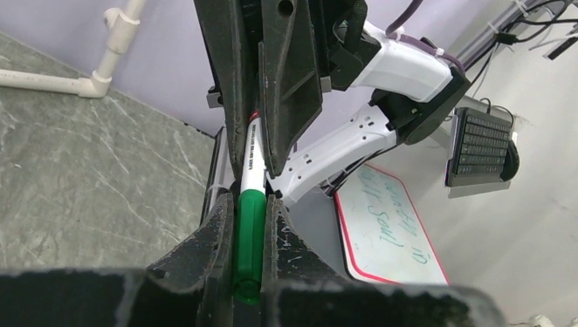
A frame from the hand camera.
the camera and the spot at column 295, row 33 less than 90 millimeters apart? No.
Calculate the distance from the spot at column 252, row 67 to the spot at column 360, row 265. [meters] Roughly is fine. ~0.67 meters.
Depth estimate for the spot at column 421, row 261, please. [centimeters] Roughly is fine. ~93 centimeters.
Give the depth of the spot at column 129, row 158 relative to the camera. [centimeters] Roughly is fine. ~63 centimeters.
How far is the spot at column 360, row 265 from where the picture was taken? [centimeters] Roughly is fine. ~79 centimeters.
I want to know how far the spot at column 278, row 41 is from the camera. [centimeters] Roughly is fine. ~18 centimeters.
